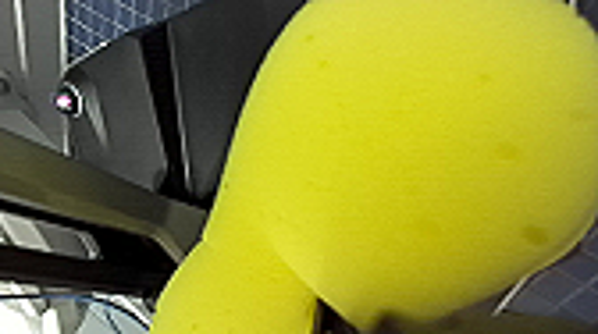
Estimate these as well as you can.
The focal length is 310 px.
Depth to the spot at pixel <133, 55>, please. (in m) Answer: around 0.41 m
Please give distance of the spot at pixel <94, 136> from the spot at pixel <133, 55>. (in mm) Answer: around 163 mm
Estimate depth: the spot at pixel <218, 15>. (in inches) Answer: around 15 in
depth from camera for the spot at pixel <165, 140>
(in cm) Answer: around 42 cm
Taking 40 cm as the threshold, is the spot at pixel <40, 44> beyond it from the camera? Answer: yes
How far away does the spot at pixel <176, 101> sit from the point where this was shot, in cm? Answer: around 43 cm
